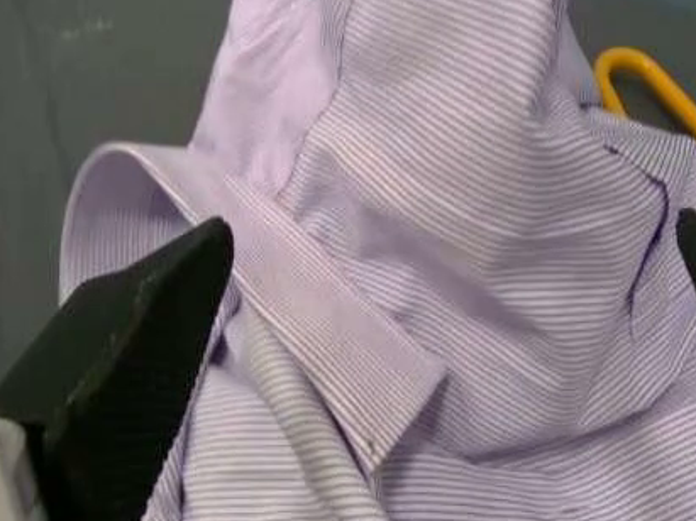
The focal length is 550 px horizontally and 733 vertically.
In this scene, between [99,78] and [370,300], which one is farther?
[99,78]

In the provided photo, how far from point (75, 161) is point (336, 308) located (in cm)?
18.1

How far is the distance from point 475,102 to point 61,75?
0.878 ft

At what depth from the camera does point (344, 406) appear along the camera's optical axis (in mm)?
186

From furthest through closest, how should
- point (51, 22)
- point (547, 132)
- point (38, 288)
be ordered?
point (51, 22) > point (38, 288) > point (547, 132)

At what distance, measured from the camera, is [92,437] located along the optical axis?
79mm

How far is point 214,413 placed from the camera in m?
0.211

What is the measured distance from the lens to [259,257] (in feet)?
0.698

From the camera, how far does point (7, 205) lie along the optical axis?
293 mm

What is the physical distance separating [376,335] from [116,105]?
211 mm

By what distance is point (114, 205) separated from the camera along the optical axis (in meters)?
0.234

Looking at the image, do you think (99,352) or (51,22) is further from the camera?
(51,22)

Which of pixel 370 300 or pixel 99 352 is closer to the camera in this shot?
pixel 99 352

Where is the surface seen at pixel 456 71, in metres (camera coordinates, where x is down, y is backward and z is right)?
(-0.048, -0.180, 0.037)

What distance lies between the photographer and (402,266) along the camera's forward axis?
20.1 cm

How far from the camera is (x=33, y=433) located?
75 millimetres

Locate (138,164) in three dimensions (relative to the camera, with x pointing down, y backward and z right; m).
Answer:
(-0.029, -0.232, -0.084)

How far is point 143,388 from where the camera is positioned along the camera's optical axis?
3.53 inches

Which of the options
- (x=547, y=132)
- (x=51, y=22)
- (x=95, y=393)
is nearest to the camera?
(x=95, y=393)

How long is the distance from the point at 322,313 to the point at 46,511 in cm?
13.0

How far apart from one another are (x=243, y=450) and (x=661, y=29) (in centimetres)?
38.7

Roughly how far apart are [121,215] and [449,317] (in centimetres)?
13.9

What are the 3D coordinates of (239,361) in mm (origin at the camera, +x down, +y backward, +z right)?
(29, -218, -41)
